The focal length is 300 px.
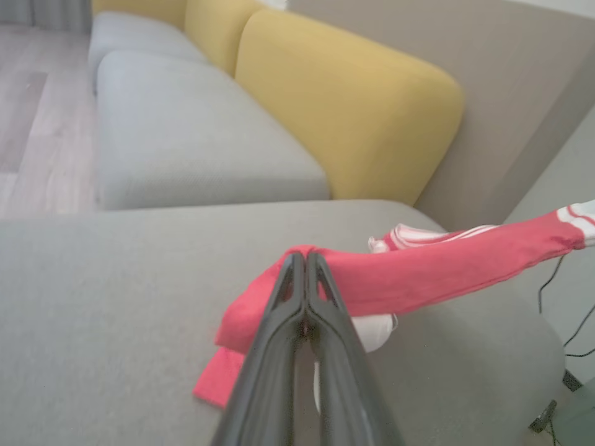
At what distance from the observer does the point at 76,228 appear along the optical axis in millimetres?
422

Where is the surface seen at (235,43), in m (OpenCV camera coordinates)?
(-0.323, -0.944, 1.614)

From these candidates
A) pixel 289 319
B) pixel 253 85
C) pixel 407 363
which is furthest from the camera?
pixel 253 85

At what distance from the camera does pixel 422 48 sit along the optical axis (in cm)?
103.3

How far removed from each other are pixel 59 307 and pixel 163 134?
0.557 metres

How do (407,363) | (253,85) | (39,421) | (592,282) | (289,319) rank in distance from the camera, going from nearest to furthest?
(289,319) → (39,421) → (407,363) → (592,282) → (253,85)

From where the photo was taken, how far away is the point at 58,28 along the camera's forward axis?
282.3 cm

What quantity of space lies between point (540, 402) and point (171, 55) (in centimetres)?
186.1

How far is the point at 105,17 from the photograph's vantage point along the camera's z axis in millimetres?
1940

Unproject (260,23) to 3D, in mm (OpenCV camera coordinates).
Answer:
(-167, -904, 1395)

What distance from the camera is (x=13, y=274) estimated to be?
1.097ft

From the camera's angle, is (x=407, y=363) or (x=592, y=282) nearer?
(x=407, y=363)

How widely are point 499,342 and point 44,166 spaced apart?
1.494 metres

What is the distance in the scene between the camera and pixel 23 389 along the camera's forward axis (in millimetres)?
248

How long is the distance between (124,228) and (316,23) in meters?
1.137

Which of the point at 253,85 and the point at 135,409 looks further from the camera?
the point at 253,85

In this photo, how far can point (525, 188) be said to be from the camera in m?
0.973

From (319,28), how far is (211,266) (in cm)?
106.8

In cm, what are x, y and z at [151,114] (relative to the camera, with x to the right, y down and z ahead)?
(-40.2, -30.0, 84.7)

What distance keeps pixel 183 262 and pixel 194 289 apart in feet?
0.166

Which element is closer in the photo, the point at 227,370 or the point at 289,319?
the point at 289,319

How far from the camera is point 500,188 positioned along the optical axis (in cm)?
87.7

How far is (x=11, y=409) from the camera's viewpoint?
23.5 centimetres
